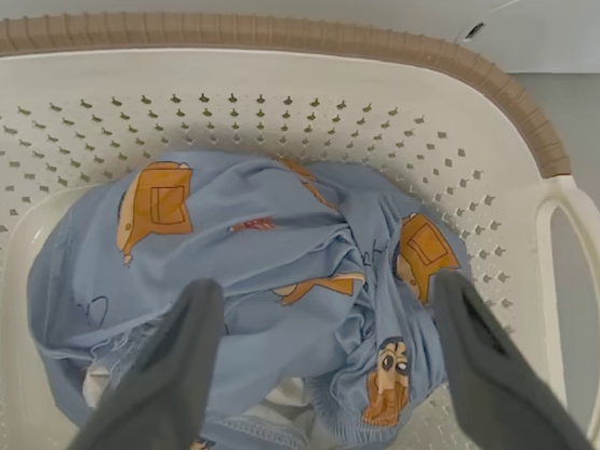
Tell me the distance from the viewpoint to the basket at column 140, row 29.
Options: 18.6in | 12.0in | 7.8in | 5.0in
7.8in
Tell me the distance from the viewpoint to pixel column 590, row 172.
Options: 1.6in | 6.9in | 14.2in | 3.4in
14.2in
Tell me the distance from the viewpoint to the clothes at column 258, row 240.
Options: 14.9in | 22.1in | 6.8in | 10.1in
10.1in
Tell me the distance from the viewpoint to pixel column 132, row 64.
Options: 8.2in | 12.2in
8.2in
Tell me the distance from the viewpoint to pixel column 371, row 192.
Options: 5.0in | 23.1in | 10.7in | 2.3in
10.7in
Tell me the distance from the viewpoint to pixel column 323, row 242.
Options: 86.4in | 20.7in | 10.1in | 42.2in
10.1in
